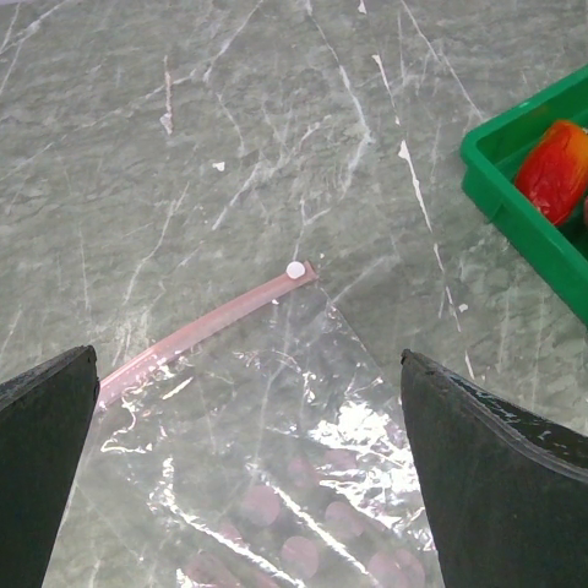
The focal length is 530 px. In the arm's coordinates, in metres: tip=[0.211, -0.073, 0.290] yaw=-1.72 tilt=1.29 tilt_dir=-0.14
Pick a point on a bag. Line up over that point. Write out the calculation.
Bag: at (301, 491)
Where the gripper would land: (266, 462)
Offset right in the image ≈ 0.026 m
Offset up in the image ≈ -0.021 m
Image right, in the arm's axes = (cos(yaw), sin(yaw)) = (cos(-1.72), sin(-1.72)) = (-0.149, -0.989)
Image up, in the arm's axes = (-sin(yaw), cos(yaw)) = (0.989, -0.149)
Move = offset right · image right + offset up · image up = 0.026 · (-0.149, -0.989) + (-0.021) · (0.989, -0.149) = (-0.025, -0.023) m
New position = tip + move = (0.211, -0.073) + (-0.025, -0.023) = (0.186, -0.096) m
Distance to move = √((-0.025)² + (-0.023)²) = 0.034 m
Lined up to begin with (within 0.02 m)? 0.034 ≥ 0.02, so no
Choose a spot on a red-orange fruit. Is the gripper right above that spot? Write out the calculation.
Red-orange fruit: at (554, 169)
Where the gripper would land: (266, 462)
Offset right in the image ≈ 0.227 m
Offset up in the image ≈ 0.218 m
Image right, in the arm's axes = (cos(yaw), sin(yaw)) = (cos(-1.72), sin(-1.72)) = (-0.149, -0.989)
Image up, in the arm's axes = (-sin(yaw), cos(yaw)) = (0.989, -0.149)
Move = offset right · image right + offset up · image up = 0.227 · (-0.149, -0.989) + 0.218 · (0.989, -0.149) = (0.182, -0.257) m
New position = tip + move = (0.211, -0.073) + (0.182, -0.257) = (0.393, -0.330) m
Distance to move = √(0.182² + (-0.257)²) = 0.315 m
Lined up (within 0.02 m)? 0.315 ≥ 0.02, so no
